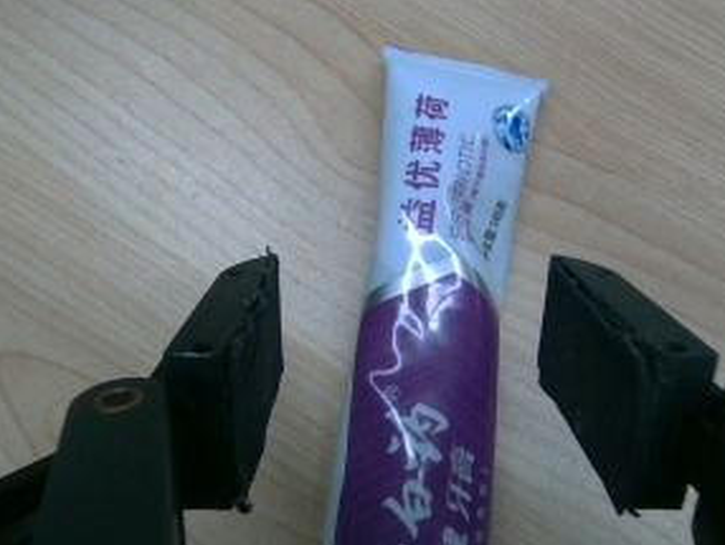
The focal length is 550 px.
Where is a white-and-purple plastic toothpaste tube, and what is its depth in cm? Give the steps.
Position in the image: (434, 338)
Opposite edges: (364, 306), (498, 322)
Apparent size = sqrt((498 - 364)**2 + (322 - 306)**2) = 135 px
Physical size ~ 3.0 cm
Distance = focal length * physical size / apparent size = 550 * 3.0 / 135 = 12.2 cm
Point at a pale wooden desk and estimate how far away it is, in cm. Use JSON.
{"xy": [721, 110], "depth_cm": 15.8}
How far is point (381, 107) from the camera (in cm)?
15.7
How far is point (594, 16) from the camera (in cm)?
16.6
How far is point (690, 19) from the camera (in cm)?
16.7
